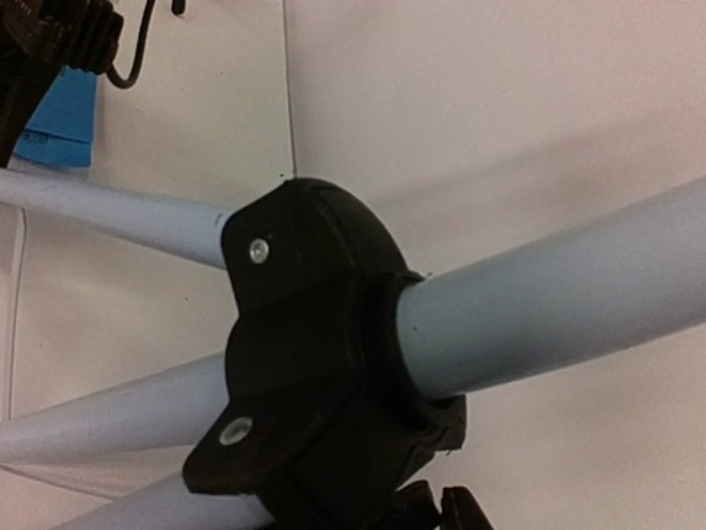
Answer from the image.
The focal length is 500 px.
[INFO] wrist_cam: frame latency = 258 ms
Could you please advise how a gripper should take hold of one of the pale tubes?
Grip firmly around its sides
Of the spot at [67, 125] and point [64, 377], which is a longer way from the camera?
the spot at [67, 125]
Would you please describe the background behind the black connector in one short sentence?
The background is a plain, pale surface with a thin seam running along part of it.
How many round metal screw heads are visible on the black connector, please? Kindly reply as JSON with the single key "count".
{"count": 2}
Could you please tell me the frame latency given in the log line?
The logged frame latency is 258 ms.
Tell me the distance between the spot at [67, 125] and point [559, 47]. I need it in inches. Round it.
19 inches
